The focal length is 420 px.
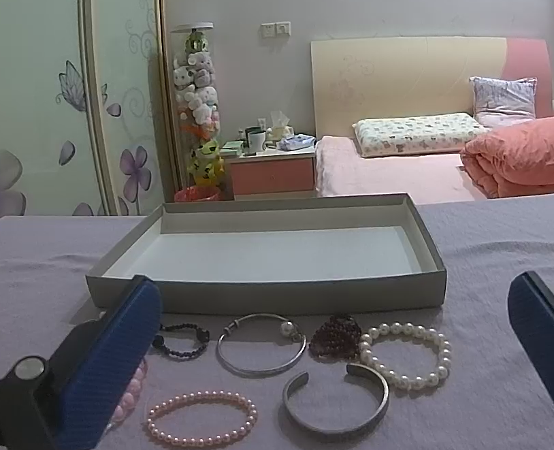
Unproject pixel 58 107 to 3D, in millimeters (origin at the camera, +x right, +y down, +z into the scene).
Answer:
(-827, -397, 1363)

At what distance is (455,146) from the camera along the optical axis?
1.823 meters

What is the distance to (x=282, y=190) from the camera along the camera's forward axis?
216.9 cm

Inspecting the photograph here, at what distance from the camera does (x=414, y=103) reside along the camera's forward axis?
2.176 m

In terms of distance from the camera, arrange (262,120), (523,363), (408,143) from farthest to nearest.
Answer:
(262,120), (408,143), (523,363)

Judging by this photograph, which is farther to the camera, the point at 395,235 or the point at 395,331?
the point at 395,235

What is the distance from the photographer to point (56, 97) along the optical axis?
4.396ft

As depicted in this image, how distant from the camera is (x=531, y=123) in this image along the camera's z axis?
131.2cm

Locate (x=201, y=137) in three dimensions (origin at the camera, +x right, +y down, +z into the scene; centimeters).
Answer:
(-42.6, -47.5, 228.0)

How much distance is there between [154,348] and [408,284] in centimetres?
21.1

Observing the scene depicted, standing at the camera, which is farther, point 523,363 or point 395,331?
point 395,331

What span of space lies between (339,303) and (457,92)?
2183mm

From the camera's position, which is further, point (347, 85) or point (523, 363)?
point (347, 85)

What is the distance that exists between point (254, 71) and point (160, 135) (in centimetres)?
65.6

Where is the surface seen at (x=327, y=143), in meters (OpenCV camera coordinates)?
(0.269, -0.432, 2.194)

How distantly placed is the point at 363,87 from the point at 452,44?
1.916ft

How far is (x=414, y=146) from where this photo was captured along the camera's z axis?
1.862 m

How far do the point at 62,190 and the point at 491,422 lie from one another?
1531mm

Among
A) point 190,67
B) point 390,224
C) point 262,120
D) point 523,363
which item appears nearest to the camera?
point 523,363

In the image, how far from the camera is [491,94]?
6.627 feet

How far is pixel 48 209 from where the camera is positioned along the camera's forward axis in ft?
4.326

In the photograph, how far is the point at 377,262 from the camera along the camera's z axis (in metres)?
0.420

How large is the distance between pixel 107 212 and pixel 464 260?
164.0 centimetres
